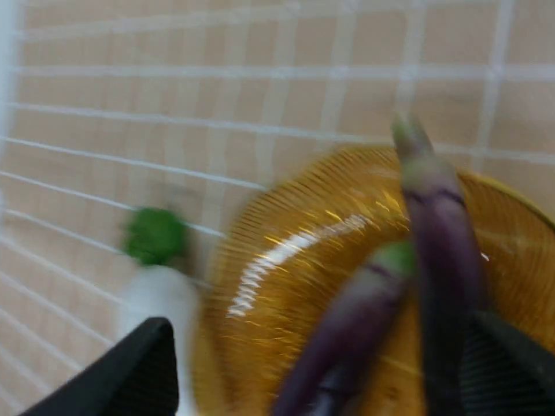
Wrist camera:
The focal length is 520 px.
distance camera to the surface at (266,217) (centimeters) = 29.6
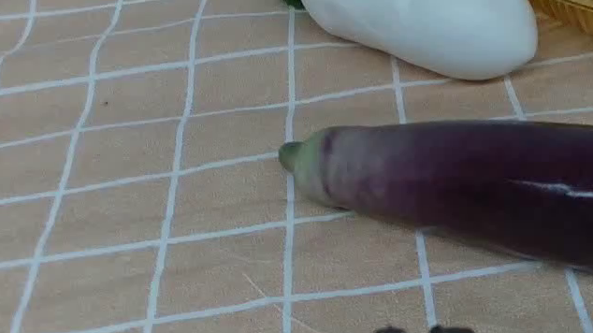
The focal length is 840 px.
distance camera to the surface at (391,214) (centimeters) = 29.3
